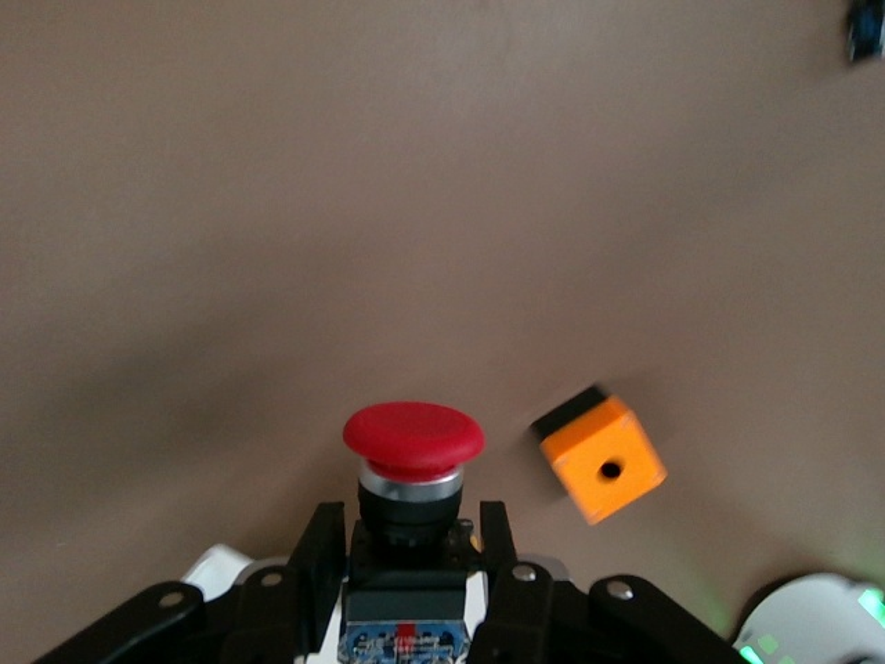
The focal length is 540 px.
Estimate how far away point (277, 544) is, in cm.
48.3
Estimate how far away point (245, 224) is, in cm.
39.2
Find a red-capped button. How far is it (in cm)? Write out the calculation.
Pixel: (412, 441)
Edge pixels: (346, 441), (483, 441)
Apparent span = 483 - 346 = 137 px
Physical span ≈ 3.6 cm
Distance from the camera = focal length * physical span / apparent span = 540 * 3.6 / 137 = 14.2 cm
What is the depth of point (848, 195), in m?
0.46
